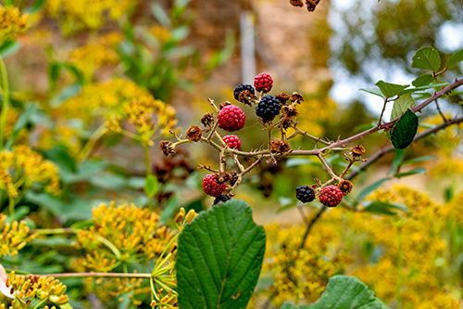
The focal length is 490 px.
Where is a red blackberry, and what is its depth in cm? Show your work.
Pixel: (231, 118)
Edge pixels: (217, 117), (245, 119)
Size in pixels = √((245 − 217)² + (119 − 117)²) = 28 px
Actual size ≈ 1.5 cm
Distance from the camera = focal length × actual size ÷ size in pixels = 490 × 1.5 ÷ 28 = 26.2 cm
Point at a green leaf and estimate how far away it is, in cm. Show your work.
Pixel: (219, 258)
Edge pixels: (201, 307), (242, 200)
Size in pixels = √((242 − 201)² + (307 − 200)²) = 115 px
Actual size ≈ 5.1 cm
Distance from the camera = focal length × actual size ÷ size in pixels = 490 × 5.1 ÷ 115 = 21.7 cm
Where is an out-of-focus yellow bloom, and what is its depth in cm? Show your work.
Pixel: (36, 289)
Edge pixels: (6, 284), (67, 295)
Size in pixels = √((67 − 6)² + (295 − 284)²) = 62 px
Actual size ≈ 3.2 cm
Distance from the camera = focal length × actual size ÷ size in pixels = 490 × 3.2 ÷ 62 = 25.3 cm
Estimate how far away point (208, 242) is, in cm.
21.7
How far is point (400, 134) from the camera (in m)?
0.241
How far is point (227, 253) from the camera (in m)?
0.217
